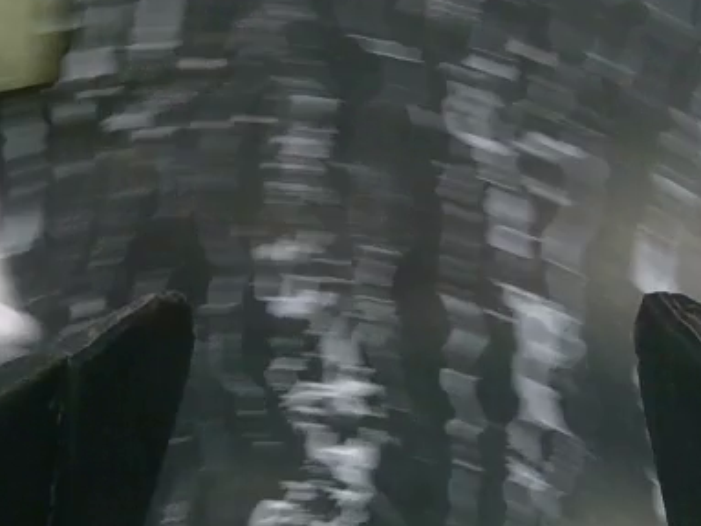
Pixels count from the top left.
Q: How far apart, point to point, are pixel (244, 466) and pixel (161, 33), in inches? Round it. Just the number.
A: 10
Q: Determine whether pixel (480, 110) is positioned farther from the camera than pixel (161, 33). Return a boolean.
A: false
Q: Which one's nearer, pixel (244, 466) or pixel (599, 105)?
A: pixel (599, 105)
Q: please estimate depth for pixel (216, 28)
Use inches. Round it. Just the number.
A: 18
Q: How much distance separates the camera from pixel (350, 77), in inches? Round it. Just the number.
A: 16
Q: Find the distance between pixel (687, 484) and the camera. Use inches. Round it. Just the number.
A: 5
